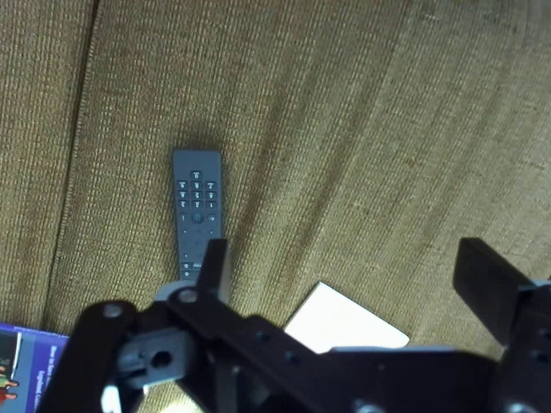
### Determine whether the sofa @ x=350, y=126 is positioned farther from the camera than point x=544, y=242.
Nope.

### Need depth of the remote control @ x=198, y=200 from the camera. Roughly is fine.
Approximately 16 inches.

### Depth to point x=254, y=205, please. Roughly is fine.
Approximately 16 inches.

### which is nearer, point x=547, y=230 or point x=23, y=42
Point x=23, y=42.

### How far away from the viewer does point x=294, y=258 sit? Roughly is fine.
Approximately 17 inches.

